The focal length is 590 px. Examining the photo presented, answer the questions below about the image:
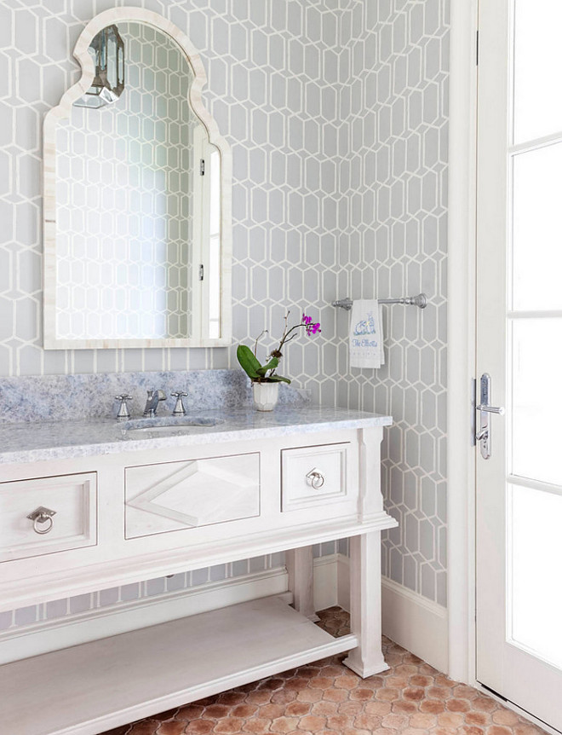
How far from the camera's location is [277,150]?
227 centimetres

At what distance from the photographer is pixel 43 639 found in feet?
6.17

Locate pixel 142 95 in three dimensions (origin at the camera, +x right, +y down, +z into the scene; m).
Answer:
(-0.46, -0.91, 1.98)

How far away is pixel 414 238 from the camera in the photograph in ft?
6.77

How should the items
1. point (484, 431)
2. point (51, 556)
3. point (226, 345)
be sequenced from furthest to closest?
point (226, 345)
point (484, 431)
point (51, 556)

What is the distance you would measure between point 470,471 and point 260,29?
1.77 meters

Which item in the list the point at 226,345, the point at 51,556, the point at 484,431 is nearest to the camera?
the point at 51,556

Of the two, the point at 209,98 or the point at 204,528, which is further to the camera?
the point at 209,98

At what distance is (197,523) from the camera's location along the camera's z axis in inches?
63.1

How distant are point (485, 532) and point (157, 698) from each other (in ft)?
3.51

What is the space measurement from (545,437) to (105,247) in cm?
147

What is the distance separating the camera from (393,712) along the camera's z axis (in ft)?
5.73

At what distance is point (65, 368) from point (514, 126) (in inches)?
61.0

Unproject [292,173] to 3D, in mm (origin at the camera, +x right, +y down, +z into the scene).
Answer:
(45, -755, 2311)

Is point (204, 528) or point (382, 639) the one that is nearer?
point (204, 528)

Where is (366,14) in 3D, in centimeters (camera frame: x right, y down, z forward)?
(33, -135, 228)

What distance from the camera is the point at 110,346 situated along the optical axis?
194 cm

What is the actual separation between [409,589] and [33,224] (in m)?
1.75

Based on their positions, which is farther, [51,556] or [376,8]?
[376,8]

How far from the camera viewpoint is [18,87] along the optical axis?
180 cm

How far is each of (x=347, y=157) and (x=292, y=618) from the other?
5.79 feet

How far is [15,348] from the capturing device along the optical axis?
1.82m

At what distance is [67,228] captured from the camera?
6.15ft
